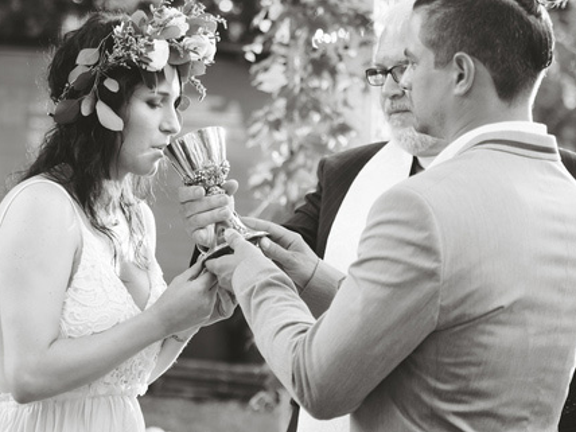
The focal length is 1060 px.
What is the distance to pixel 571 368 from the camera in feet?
7.13

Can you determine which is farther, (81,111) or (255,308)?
(81,111)

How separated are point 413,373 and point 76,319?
102cm

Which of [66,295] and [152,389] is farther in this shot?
[152,389]

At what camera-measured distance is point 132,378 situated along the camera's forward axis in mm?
2964

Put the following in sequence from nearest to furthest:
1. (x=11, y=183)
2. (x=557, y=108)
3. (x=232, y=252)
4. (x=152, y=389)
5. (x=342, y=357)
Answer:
(x=342, y=357) < (x=232, y=252) < (x=11, y=183) < (x=152, y=389) < (x=557, y=108)

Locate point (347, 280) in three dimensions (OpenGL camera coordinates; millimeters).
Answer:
(113, -123, -2018)

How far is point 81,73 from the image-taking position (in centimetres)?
288

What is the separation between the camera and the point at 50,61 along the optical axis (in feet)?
10.2

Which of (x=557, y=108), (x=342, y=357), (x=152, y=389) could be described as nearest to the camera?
(x=342, y=357)

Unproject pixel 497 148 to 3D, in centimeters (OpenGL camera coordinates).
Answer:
(41, 13, -210)

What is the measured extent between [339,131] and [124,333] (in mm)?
2757

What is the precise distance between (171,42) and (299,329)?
1.20 meters

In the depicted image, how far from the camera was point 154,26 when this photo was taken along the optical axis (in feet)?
9.70

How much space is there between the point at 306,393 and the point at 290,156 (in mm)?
3539

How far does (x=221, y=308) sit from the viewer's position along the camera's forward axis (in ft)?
9.15

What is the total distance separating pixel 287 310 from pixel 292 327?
7cm

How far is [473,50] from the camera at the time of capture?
6.90 feet

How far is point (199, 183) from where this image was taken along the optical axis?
110 inches

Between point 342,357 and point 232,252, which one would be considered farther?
point 232,252

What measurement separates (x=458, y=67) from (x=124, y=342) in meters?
1.10

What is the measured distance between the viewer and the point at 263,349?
2.11 m

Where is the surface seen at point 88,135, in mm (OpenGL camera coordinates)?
(-567, 229, -2969)
